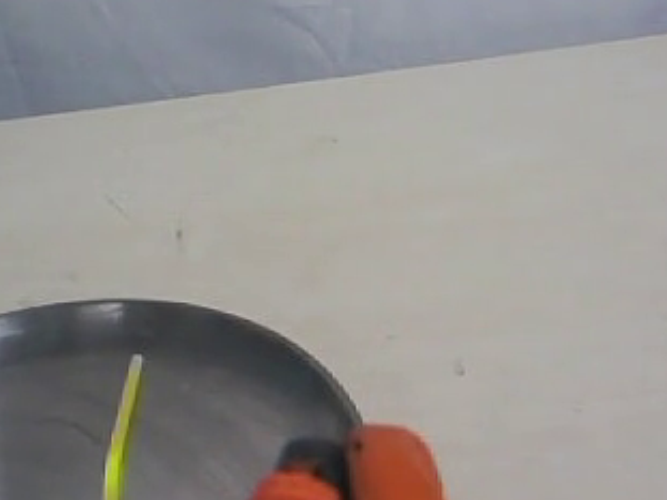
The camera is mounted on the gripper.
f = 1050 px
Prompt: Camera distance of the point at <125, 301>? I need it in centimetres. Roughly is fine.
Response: about 47 centimetres

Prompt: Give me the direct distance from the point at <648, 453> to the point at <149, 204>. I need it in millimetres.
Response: about 312 millimetres

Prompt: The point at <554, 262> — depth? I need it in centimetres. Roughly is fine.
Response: about 49 centimetres

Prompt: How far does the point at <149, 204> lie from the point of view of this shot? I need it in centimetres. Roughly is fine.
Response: about 58 centimetres

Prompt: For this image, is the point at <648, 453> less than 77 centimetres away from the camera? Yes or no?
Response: yes

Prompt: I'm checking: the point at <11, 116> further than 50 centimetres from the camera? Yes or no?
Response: yes

